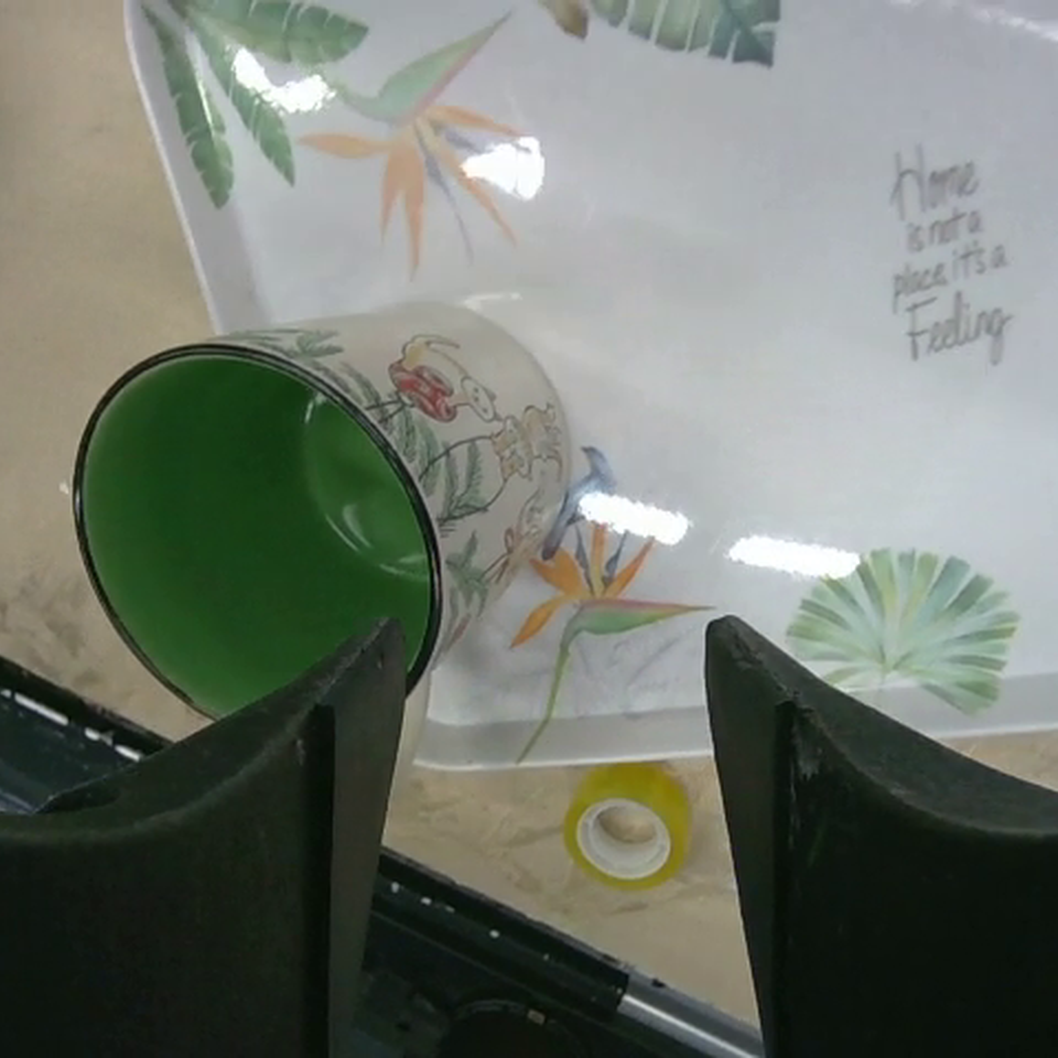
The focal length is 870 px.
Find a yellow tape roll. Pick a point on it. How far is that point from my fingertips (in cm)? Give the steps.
Where the fingertips would meet: at (554, 632), depth ≈ 15.0 cm
Yellow tape roll: at (627, 821), depth ≈ 34.1 cm
Ahead = object depth - fingertip depth = 34.1 - 15.0 = 19.1 cm
Right of the fingertips ≈ 2.7 cm
Down from the fingertips ≈ 9.5 cm
Straight-line distance = √(ahead² + right² + down²) = √(19.1² + 2.7² + 9.5²) = 21.5 cm
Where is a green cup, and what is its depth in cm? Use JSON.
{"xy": [289, 486], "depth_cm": 29.9}
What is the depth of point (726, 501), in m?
0.287
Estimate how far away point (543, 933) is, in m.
0.374
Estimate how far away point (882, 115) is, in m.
0.241
